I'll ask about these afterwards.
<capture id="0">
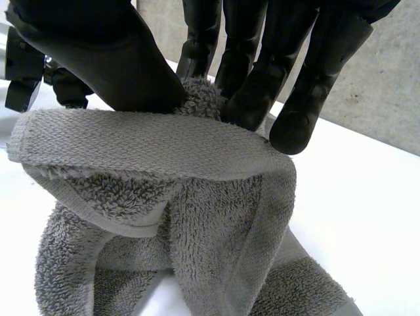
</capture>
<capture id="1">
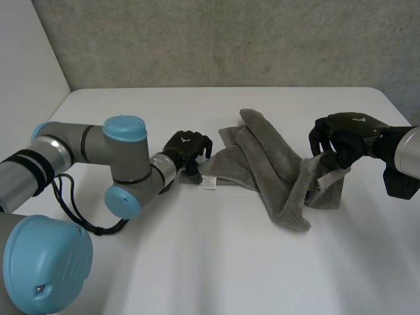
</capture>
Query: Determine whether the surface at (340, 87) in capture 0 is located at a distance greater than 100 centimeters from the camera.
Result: nope
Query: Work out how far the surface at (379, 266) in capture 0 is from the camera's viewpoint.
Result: ~32.4 centimeters
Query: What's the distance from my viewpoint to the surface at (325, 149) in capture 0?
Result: ~52.7 centimeters
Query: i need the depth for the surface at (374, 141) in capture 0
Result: ~58.5 centimeters
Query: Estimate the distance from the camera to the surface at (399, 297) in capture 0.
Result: ~29.5 centimeters
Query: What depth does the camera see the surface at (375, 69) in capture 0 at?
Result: ~55.1 centimeters
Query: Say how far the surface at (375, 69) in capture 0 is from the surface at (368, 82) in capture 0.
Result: ~2.8 centimeters
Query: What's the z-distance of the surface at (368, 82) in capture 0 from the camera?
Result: ~56.7 centimeters
